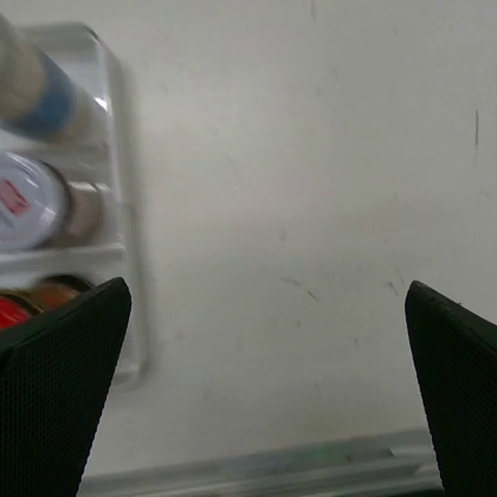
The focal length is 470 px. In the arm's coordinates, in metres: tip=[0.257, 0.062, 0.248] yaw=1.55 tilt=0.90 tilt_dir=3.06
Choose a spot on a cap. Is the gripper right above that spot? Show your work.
Cap: at (10, 202)
Going straight down, the gripper lands at: (256, 262)
Error right in the image ≈ -0.148 m
Error up in the image ≈ 0.039 m
Image right, in the arm's axes = (cos(yaw), sin(yaw)) = (cos(1.55), sin(1.55)) = (0.021, 1.000)
Image up, in the arm's axes = (-sin(yaw), cos(yaw)) = (-1.000, 0.021)
Move = error right · image right + error up · image up = -0.148 · (0.021, 1.000) + 0.039 · (-1.000, 0.021) = (-0.042, -0.147) m
Goal = tip + move = (0.257, 0.062) + (-0.042, -0.147) = (0.215, -0.085) m
Distance to move = √((-0.042)² + (-0.147)²) = 0.153 m
Lined up (within 0.02 m)? 0.153 ≥ 0.02, so no
